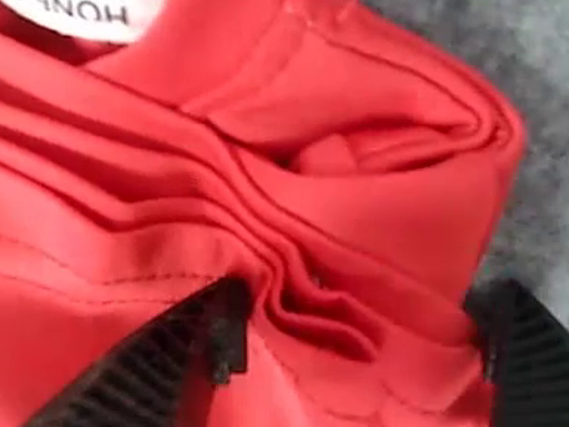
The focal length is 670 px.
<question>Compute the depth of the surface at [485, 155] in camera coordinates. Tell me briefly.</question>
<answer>That's 0.102 metres.</answer>
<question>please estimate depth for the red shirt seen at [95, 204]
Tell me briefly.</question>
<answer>Maybe 0.121 metres.</answer>
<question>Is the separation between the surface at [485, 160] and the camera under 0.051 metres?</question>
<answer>no</answer>
